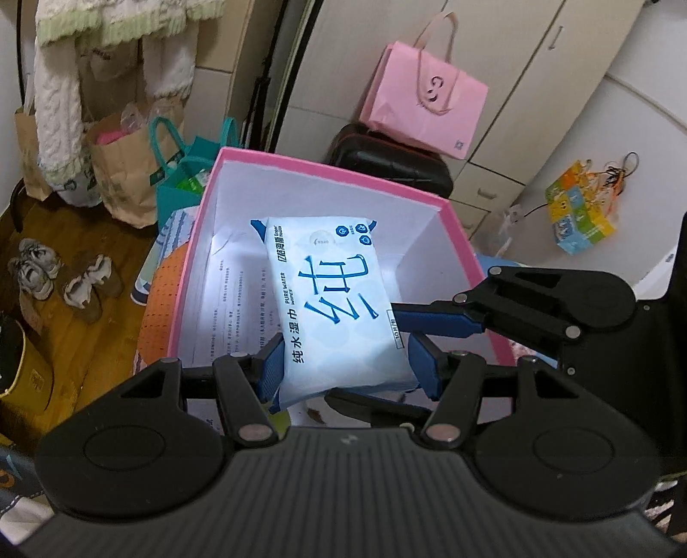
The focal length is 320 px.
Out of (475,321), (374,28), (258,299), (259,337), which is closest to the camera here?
(475,321)

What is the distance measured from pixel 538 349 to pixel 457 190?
1163 mm

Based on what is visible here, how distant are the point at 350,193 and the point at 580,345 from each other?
8.08 inches

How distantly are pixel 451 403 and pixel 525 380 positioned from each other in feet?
0.085

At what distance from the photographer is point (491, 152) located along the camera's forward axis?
1.046 m

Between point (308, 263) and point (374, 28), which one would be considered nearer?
point (308, 263)

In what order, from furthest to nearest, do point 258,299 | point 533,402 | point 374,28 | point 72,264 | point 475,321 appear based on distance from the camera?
point 72,264, point 374,28, point 258,299, point 475,321, point 533,402

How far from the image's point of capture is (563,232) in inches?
33.73

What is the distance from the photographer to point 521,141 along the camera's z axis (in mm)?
1004

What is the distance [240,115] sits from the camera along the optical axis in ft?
3.467

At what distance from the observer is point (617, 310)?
108 millimetres

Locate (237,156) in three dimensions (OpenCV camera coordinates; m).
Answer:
(-0.082, -0.081, 0.221)

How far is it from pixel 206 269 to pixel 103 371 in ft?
2.563

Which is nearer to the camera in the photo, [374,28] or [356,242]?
[356,242]

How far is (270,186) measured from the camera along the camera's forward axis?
247 millimetres

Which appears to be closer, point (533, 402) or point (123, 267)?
point (533, 402)

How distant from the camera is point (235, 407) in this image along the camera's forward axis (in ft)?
0.226

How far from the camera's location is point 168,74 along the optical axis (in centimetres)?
72.5

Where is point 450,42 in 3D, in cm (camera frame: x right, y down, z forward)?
(29.9, -64.1, 72.5)

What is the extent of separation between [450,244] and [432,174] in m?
0.655

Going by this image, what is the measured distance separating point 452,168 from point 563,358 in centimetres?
110.4

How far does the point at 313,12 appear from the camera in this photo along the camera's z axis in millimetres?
495

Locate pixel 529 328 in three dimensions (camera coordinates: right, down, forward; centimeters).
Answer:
(8.3, 2.9, 12.7)
